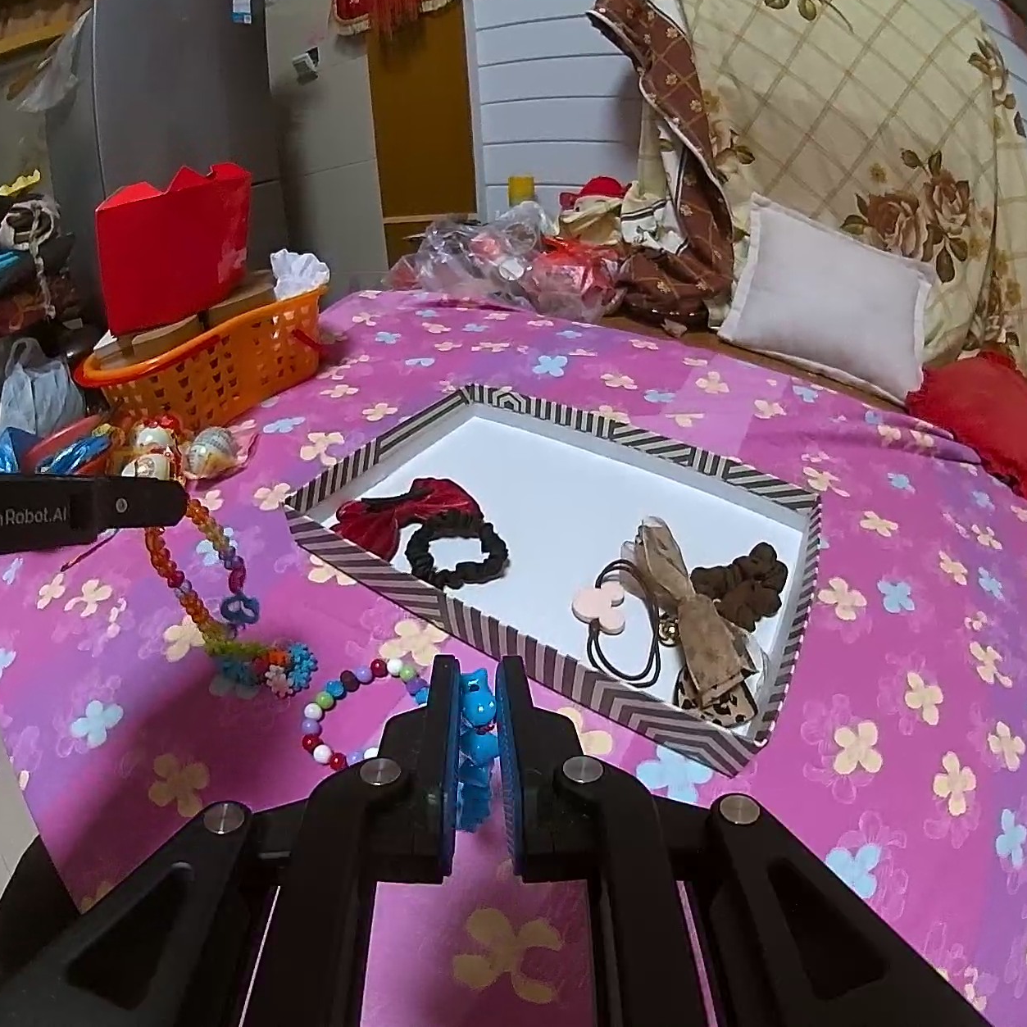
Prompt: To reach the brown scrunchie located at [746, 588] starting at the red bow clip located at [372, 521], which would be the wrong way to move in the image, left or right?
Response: Left

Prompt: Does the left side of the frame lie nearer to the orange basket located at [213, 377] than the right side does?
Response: Yes

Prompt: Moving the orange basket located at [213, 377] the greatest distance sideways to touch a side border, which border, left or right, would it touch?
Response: Right

